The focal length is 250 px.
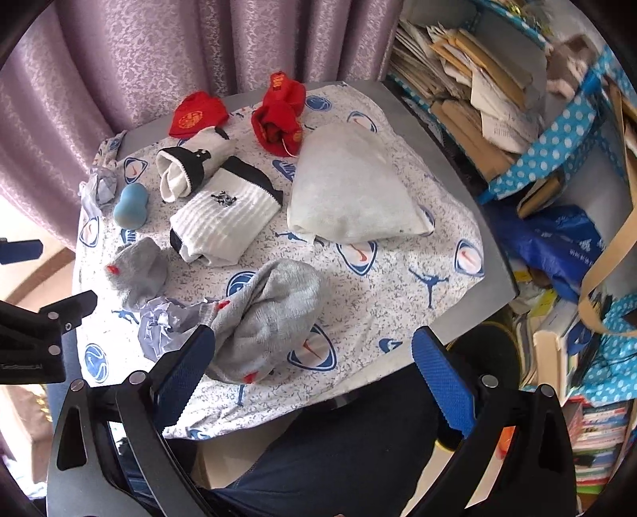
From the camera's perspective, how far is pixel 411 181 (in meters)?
0.266

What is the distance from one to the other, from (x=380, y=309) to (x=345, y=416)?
0.406 feet

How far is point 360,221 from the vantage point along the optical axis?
0.648ft

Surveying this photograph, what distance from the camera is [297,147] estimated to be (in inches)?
9.97

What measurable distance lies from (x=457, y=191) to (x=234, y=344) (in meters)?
0.316

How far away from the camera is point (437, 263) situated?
0.770 feet

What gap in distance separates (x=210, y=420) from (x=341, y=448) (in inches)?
5.08

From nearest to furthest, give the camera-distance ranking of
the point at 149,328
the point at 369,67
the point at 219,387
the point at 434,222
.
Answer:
1. the point at 149,328
2. the point at 219,387
3. the point at 434,222
4. the point at 369,67

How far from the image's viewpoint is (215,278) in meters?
0.212

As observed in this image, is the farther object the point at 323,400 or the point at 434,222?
the point at 434,222

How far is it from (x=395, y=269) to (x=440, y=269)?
0.175ft

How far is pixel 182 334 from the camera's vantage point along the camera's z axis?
0.150m

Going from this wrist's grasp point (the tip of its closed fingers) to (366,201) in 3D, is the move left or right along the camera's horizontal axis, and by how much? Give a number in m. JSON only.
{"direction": "right", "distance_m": 0.043}

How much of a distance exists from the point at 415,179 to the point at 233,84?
1.157 ft

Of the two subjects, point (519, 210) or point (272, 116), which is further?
point (519, 210)

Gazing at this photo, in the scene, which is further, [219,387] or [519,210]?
[519,210]

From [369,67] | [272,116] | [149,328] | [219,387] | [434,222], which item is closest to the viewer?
[149,328]

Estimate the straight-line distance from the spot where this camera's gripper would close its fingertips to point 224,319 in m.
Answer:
0.071

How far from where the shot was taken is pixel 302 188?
214mm

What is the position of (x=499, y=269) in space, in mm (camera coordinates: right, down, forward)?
(239, 10, 248)

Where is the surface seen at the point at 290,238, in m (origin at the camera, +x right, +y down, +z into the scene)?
(-0.023, -0.023, 0.233)

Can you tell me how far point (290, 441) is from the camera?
22.9cm

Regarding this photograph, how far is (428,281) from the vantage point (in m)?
0.227

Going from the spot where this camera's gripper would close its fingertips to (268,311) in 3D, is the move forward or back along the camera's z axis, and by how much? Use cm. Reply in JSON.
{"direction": "forward", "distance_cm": 5.0}

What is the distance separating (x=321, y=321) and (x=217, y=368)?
96mm

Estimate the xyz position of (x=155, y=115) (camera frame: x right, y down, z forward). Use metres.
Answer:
(-0.271, -0.251, 0.299)

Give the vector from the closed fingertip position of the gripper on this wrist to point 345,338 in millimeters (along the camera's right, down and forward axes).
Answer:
(26, 29, 74)
